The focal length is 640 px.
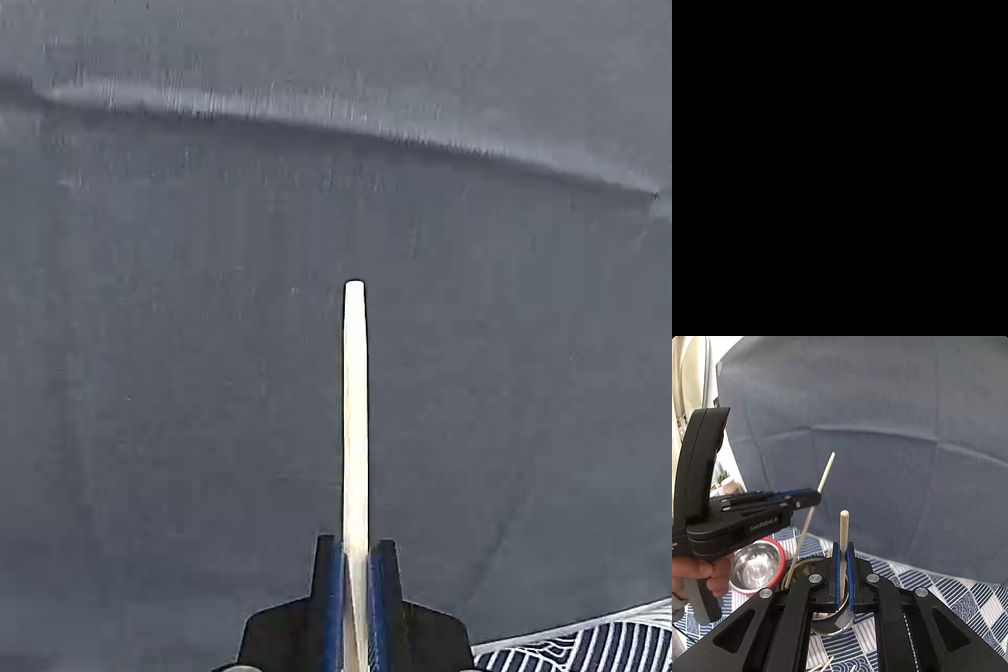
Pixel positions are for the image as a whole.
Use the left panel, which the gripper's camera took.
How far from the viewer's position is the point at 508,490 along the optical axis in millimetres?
288

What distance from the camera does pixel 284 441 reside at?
23.4 centimetres

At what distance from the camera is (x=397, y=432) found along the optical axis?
24.7 centimetres

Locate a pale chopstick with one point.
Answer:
(354, 410)

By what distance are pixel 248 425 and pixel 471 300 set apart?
0.09m

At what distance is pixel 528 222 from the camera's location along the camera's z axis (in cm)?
21.0

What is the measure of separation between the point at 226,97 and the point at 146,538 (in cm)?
17.3

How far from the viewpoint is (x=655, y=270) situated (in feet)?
0.78

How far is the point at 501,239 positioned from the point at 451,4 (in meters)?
0.08

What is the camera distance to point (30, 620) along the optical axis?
257mm

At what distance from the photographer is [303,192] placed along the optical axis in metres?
0.18

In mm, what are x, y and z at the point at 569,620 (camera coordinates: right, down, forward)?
(165, 198, 401)

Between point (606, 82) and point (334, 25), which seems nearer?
point (334, 25)

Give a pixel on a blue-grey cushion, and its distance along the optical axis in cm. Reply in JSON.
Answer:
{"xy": [248, 138], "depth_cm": 17.1}

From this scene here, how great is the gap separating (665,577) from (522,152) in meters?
0.37

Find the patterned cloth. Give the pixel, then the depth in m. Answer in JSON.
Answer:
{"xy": [666, 671], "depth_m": 0.380}

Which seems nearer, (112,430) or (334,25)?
(334,25)

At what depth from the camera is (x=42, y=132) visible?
0.15 metres

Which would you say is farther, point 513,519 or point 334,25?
point 513,519

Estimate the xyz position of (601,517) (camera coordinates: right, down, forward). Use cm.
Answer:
(14.9, 9.9, 32.8)
